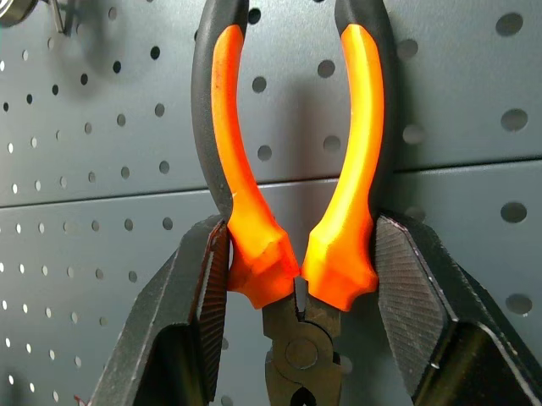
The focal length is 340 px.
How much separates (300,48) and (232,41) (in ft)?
0.136

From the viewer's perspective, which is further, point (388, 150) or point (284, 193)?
point (284, 193)

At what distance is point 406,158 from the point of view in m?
0.101

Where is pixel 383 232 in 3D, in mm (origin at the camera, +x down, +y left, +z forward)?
(8, -30, 85)

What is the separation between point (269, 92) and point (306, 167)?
0.032 metres

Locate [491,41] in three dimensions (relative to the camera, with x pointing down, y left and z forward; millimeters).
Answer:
(-45, -62, 91)

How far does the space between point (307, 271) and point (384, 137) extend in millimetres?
41

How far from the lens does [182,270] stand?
7.0 centimetres

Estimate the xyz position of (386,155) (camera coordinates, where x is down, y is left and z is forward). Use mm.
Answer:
(-12, -32, 88)

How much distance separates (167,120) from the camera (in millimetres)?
147

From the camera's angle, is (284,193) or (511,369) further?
(284,193)

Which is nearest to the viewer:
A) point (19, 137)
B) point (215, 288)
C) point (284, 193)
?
point (215, 288)

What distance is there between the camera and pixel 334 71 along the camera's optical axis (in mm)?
112

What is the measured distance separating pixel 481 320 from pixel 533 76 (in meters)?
0.070

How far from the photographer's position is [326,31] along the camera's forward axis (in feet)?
0.368

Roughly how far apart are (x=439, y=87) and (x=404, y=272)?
5.7 cm

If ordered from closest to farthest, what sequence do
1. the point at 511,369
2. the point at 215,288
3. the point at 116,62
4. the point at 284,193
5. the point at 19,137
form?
the point at 511,369 < the point at 215,288 < the point at 284,193 < the point at 116,62 < the point at 19,137

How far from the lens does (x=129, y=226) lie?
0.539 ft

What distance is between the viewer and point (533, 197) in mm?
90

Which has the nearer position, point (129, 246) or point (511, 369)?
point (511, 369)

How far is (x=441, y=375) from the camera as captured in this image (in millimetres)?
63

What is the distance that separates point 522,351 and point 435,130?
0.063 meters

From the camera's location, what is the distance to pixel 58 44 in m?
0.181
